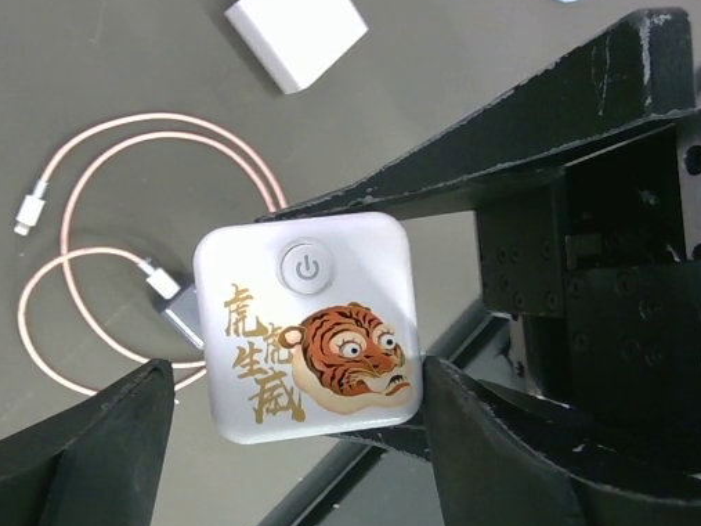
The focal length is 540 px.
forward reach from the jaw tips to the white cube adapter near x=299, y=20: 218mm
